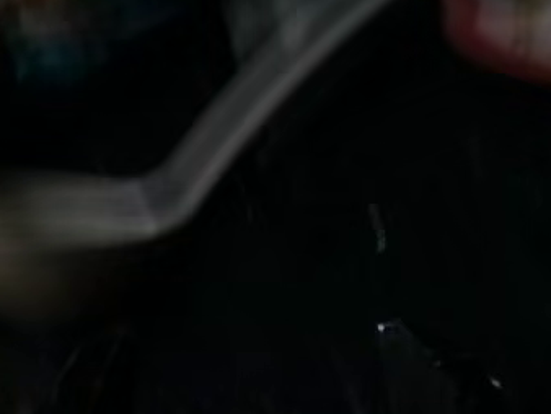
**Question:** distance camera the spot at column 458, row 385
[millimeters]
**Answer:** 86

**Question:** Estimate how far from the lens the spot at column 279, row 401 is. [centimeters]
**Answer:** 19.1

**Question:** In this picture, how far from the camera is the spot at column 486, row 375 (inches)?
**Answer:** 3.4

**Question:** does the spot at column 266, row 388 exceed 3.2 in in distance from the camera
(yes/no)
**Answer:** Yes

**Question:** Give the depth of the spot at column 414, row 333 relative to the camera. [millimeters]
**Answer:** 101

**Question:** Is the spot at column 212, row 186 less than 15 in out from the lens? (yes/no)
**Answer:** Yes

